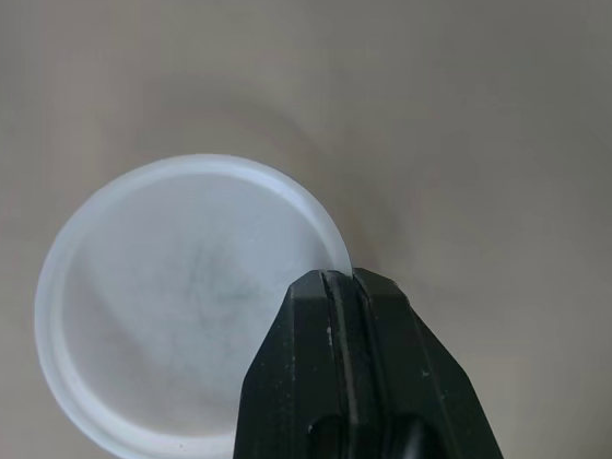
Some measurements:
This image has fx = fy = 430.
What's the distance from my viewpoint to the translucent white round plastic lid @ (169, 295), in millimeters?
Estimated at 97 mm.
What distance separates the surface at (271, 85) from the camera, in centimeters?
Looks like 9.6 cm.
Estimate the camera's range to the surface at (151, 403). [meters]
Around 0.094 m.
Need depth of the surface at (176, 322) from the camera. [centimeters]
Close to 9.7 cm.
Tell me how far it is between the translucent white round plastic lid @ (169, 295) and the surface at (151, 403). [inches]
They're about 1.0 in apart.
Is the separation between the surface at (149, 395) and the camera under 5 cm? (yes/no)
no
